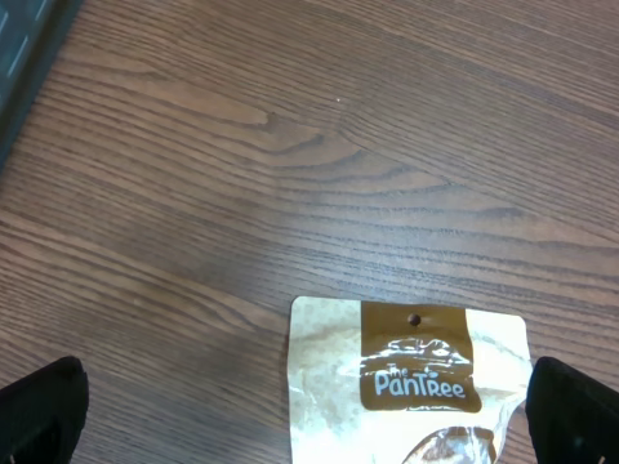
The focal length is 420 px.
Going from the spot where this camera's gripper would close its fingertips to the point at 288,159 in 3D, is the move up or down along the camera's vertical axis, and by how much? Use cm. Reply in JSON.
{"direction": "up", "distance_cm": 8.3}

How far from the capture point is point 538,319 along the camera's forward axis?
282 mm

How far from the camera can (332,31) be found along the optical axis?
0.295 metres

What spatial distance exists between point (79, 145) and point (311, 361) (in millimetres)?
204

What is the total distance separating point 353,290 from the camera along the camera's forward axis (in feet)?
0.898

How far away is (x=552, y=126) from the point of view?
0.299 m

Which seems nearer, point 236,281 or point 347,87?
point 236,281

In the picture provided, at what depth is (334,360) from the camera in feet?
0.818

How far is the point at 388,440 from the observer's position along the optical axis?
0.238 meters

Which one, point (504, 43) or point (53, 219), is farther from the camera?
point (504, 43)

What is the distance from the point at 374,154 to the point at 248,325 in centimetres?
14.1

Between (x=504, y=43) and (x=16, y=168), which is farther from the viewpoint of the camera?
(x=504, y=43)

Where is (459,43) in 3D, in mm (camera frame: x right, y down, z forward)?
(108, -136, 301)

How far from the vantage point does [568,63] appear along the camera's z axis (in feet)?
1.006

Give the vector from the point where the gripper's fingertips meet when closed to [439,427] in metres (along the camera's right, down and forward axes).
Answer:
(0.076, 0.076, 0.142)

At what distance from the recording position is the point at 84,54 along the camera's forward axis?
278 mm

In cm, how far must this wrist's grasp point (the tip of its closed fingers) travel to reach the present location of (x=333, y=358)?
16.1

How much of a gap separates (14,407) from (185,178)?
0.707 feet

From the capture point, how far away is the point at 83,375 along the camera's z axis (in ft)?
0.309

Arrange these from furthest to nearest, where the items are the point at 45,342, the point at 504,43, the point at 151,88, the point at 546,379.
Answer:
the point at 504,43 > the point at 151,88 > the point at 45,342 > the point at 546,379

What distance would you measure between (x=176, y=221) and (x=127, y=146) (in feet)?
0.197

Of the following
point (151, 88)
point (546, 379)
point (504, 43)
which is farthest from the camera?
point (504, 43)

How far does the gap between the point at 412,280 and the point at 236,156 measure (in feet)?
0.466

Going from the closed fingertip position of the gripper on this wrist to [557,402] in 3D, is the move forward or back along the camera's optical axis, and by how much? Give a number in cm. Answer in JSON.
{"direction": "back", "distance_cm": 1.8}

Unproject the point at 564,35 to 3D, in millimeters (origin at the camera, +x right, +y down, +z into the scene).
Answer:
(187, -145, 309)

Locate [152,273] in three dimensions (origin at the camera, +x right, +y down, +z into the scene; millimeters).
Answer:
(-100, 27, 265)

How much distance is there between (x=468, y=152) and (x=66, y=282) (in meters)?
0.280
